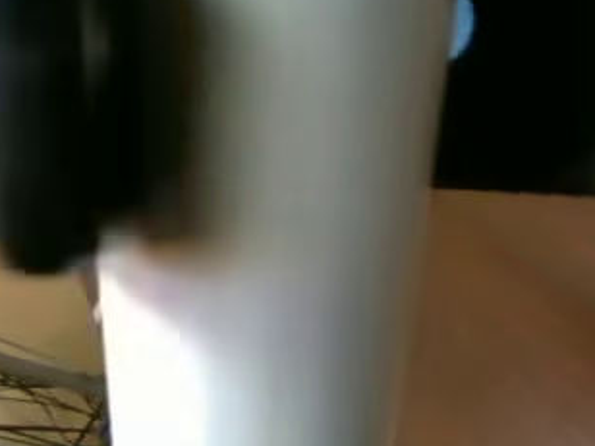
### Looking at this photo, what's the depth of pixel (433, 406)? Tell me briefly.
From the viewpoint of this photo, pixel (433, 406) is 41.0 centimeters away.

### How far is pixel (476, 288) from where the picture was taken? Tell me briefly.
Seen from the camera, pixel (476, 288) lies at a depth of 42.1 centimeters.

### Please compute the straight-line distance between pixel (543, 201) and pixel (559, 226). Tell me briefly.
The distance separating pixel (543, 201) and pixel (559, 226) is roughly 2.1 centimeters.

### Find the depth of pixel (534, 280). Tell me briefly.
Pixel (534, 280) is at a depth of 39.7 centimeters.

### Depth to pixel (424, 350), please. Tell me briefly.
From the lens, pixel (424, 350) is about 42.9 centimeters away.

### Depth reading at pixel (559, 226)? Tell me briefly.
Pixel (559, 226) sits 39.9 centimeters from the camera.

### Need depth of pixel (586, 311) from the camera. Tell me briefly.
From the viewpoint of this photo, pixel (586, 311) is 37.0 centimeters away.

